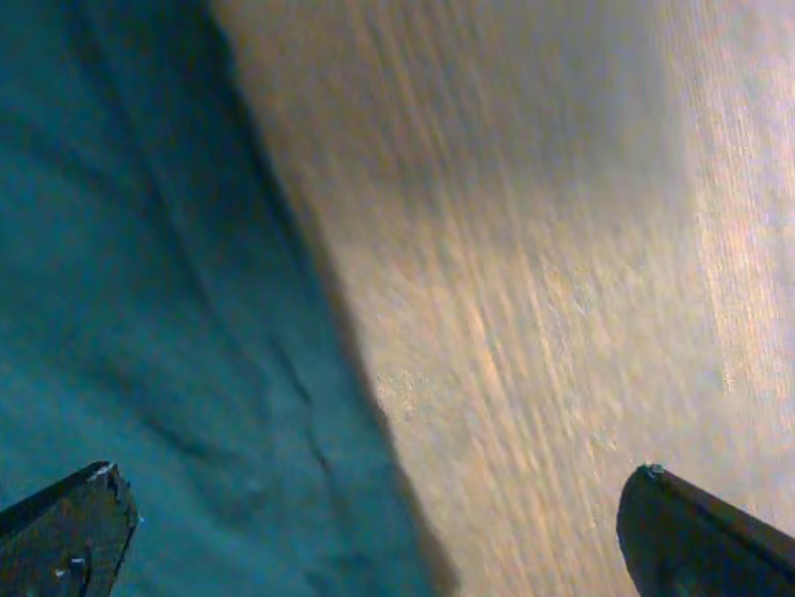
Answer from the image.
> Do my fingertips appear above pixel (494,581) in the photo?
yes
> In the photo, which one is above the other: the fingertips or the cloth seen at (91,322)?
the cloth seen at (91,322)
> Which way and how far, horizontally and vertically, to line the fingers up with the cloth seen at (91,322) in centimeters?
left by 6.9; up by 1.1
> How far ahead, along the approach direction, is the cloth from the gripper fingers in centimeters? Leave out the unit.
4.4
